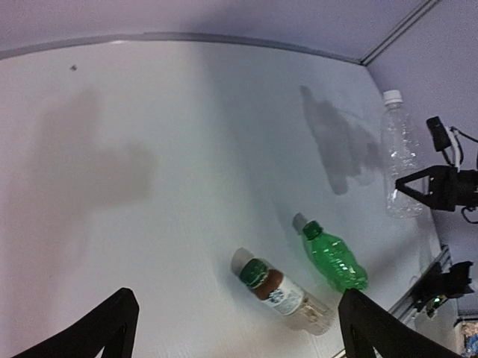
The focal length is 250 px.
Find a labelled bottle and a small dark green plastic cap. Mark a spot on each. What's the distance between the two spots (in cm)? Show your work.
Labelled bottle: at (272, 287), depth ≈ 32.8 cm
Small dark green plastic cap: at (255, 272), depth ≈ 33.4 cm
Difference across the image ≈ 3.3 cm
Depth difference = 33.4 − 32.8 = 0.6 cm
Total distance = √(difference across the image² + depth difference²) = √(3.3² + 0.6²) = 3.4 cm
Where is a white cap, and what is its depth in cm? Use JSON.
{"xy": [392, 96], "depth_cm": 34.9}
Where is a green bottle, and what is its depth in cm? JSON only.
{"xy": [327, 251], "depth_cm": 39.4}
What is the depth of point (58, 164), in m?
0.315
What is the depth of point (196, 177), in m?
0.395
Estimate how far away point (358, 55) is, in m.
0.792
